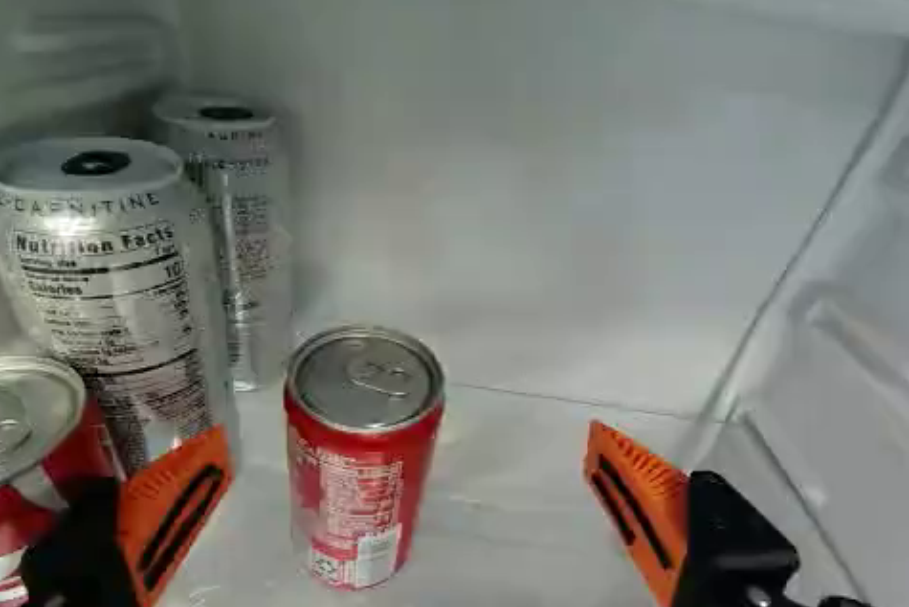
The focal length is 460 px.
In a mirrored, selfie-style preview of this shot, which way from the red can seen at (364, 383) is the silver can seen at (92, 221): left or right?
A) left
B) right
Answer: B
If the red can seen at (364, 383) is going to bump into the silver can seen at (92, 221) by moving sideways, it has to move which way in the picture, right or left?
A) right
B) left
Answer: B
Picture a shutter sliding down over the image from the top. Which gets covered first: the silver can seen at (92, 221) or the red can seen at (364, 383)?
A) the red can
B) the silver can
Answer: B
